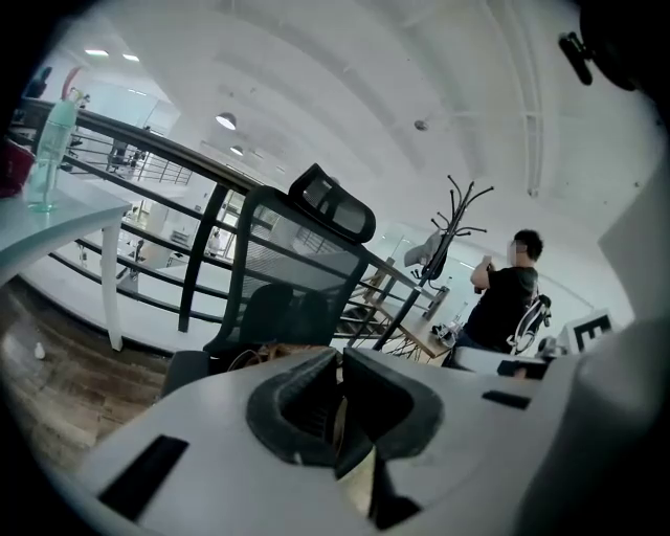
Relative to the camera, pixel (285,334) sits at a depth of 20 inches.
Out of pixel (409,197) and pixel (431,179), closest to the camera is pixel (431,179).
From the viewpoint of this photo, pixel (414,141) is 97 inches away.
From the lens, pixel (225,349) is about 15 inches away.
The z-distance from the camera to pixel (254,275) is 16 inches.
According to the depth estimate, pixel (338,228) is 22 inches from the camera.
